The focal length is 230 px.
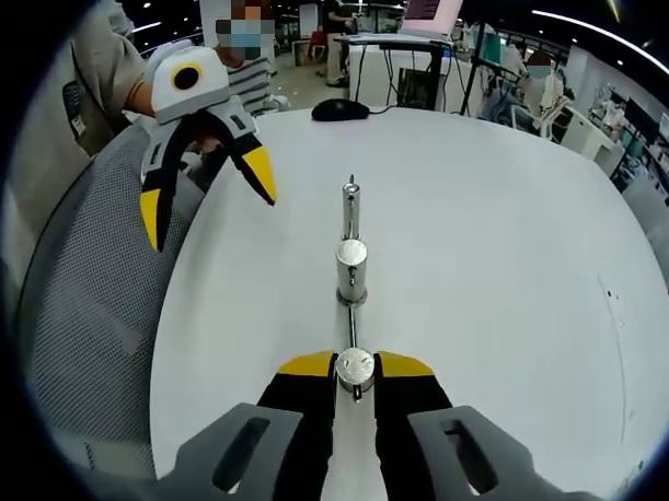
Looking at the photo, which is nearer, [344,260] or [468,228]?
[344,260]

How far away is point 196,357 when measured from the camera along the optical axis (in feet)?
0.532

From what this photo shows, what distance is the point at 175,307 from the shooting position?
19.1 cm

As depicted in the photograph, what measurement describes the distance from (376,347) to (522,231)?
0.234 m

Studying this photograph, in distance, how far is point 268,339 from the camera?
0.565 feet

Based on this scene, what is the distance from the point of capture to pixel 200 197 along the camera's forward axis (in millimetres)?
290

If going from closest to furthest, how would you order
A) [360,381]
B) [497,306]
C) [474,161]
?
[360,381] → [497,306] → [474,161]

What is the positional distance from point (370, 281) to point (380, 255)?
0.097ft

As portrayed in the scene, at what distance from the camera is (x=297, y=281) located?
0.202 m

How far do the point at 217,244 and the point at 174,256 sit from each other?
80 millimetres

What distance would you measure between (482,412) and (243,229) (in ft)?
0.955

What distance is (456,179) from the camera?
0.275 metres

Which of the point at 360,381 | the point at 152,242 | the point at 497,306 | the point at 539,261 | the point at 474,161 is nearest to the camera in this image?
the point at 360,381

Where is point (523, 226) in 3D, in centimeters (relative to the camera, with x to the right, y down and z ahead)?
(24.2, -3.1, 22.3)

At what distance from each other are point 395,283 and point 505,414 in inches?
6.23

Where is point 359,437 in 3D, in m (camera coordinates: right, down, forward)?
(0.015, 0.133, 0.124)

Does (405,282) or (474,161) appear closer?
(405,282)

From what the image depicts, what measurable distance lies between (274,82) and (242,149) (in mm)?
4524

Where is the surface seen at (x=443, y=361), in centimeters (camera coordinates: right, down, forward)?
(8.4, 8.7, 15.1)

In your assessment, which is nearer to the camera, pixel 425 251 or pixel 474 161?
pixel 425 251

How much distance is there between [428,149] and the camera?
12.71 inches

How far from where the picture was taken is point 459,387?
0.447 feet

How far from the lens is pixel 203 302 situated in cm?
19.4
